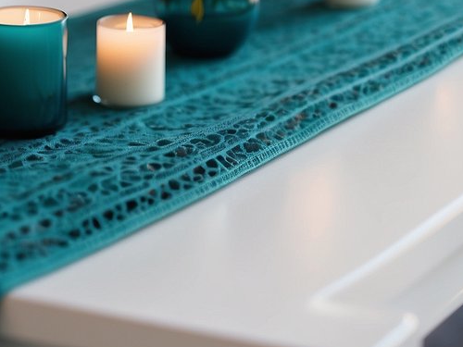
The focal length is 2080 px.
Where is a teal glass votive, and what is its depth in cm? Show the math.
Pixel: (22, 70)
Edges: (20, 136), (25, 6)
Apparent size = √((25 − 20)² + (136 − 6)²) = 130 px
Physical size ≈ 10.4 cm
Depth = focal length × physical size / apparent size = 2080 × 10.4 / 130 = 166.4 cm
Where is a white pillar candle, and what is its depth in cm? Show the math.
Pixel: (129, 60)
Edges: (129, 14), (131, 107)
Apparent size = √((131 − 129)² + (107 − 14)²) = 93 px
Physical size ≈ 7.9 cm
Depth = focal length × physical size / apparent size = 2080 × 7.9 / 93 = 176.7 cm
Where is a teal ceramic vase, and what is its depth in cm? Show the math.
Pixel: (215, 21)
Edges: (165, 35), (258, 2)
Apparent size = √((258 − 165)² + (35 − 2)²) = 99 px
Physical size ≈ 9.0 cm
Depth = focal length × physical size / apparent size = 2080 × 9.0 / 99 = 189.1 cm
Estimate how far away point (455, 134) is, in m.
1.706
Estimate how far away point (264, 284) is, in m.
1.454
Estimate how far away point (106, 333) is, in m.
1.411
